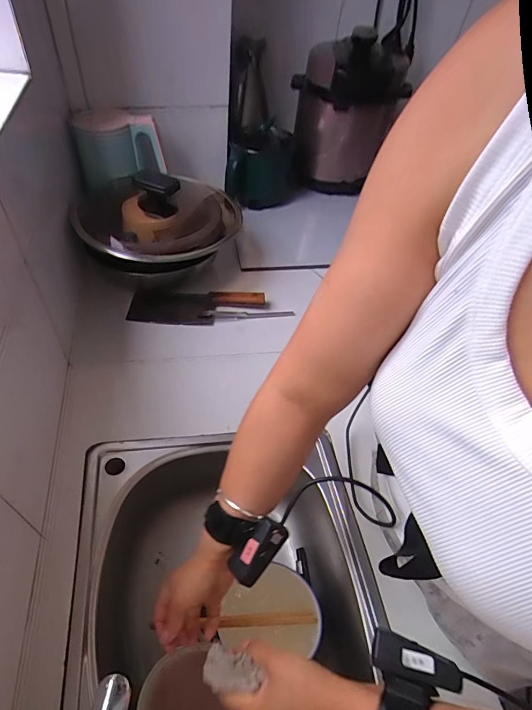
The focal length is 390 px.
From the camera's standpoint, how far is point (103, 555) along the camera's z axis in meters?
0.490

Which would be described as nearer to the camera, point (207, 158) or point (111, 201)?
point (111, 201)

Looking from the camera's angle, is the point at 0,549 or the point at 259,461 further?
the point at 0,549

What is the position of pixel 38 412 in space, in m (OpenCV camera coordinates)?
(-0.541, 0.140, 0.858)

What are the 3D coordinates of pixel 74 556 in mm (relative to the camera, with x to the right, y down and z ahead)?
(-269, 282, 481)

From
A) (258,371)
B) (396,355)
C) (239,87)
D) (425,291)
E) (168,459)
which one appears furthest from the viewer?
(239,87)

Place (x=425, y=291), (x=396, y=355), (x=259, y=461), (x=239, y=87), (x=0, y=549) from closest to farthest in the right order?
1. (x=425, y=291)
2. (x=396, y=355)
3. (x=259, y=461)
4. (x=0, y=549)
5. (x=239, y=87)

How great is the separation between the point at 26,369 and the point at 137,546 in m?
0.469

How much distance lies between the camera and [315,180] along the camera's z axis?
3.848 ft

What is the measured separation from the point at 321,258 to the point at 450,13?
0.569 metres

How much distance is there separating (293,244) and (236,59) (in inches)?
16.81

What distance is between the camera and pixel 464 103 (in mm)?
234

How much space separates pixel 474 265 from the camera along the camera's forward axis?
238 millimetres

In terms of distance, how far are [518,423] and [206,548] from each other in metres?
0.328

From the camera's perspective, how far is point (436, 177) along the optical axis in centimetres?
24.4

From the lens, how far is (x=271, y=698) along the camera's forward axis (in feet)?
1.015

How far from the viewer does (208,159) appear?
1083mm

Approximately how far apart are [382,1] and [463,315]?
1158mm

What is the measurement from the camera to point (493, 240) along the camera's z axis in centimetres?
22.9

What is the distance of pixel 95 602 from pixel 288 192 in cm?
105.1

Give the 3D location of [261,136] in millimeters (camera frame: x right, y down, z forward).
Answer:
(-23, -488, 1019)

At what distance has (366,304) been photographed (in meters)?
0.306

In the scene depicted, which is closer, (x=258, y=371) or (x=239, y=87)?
(x=258, y=371)
